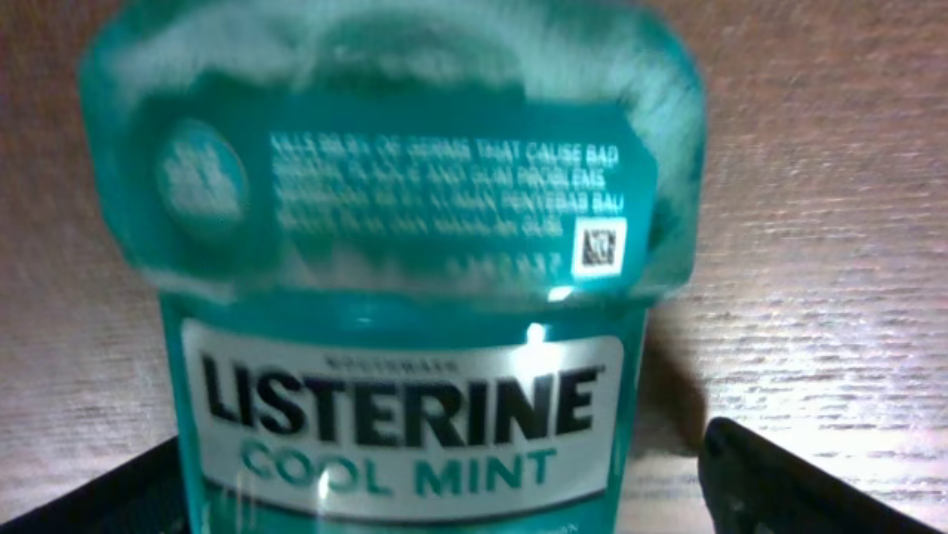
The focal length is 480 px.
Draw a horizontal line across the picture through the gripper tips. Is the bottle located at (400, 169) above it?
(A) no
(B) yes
B
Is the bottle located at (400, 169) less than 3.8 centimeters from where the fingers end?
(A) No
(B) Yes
A
